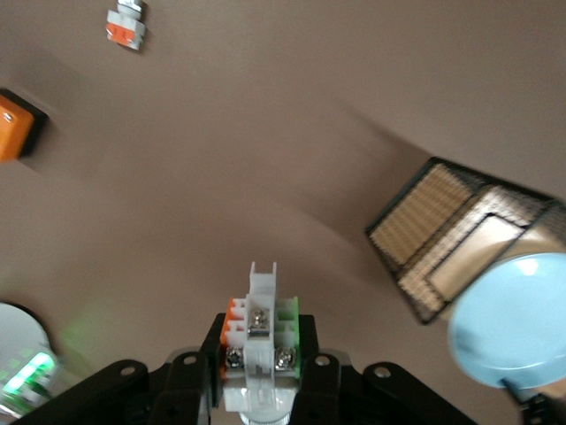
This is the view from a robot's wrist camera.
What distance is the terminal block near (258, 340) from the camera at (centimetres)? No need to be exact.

Its depth is about 12cm.

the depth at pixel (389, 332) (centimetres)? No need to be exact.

61cm.

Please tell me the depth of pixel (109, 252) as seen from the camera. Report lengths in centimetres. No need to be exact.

Looks like 57cm.

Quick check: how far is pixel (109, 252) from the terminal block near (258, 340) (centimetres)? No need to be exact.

Around 53cm.

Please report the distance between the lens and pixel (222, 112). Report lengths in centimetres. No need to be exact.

About 50cm.

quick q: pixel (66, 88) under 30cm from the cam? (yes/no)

no

